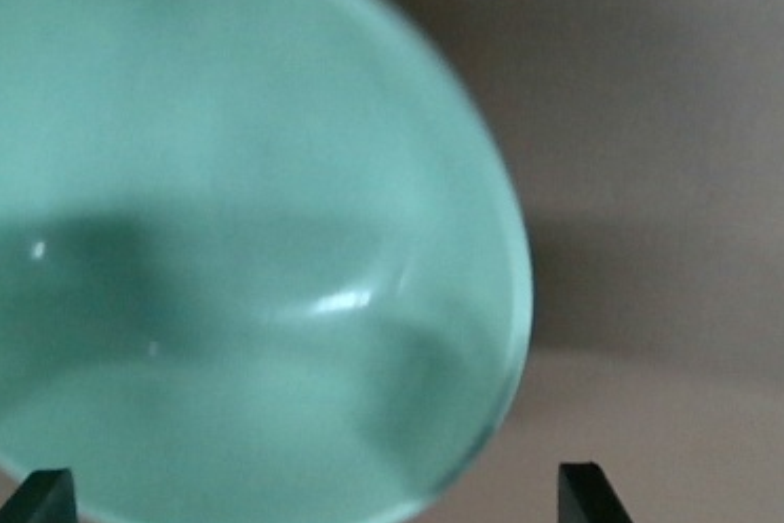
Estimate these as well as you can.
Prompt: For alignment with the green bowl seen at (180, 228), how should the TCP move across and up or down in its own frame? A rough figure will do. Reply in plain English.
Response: You'd move 4 cm to the left and 4 cm up.

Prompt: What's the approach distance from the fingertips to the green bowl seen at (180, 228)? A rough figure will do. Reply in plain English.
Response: Looks like 4 cm.

